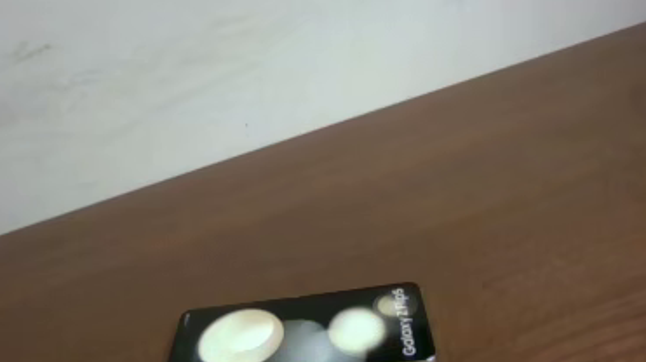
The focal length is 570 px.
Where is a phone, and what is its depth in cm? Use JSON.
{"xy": [350, 333], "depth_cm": 34.6}
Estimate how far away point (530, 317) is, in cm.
33.1
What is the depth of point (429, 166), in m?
0.518
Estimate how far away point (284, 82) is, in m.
0.618
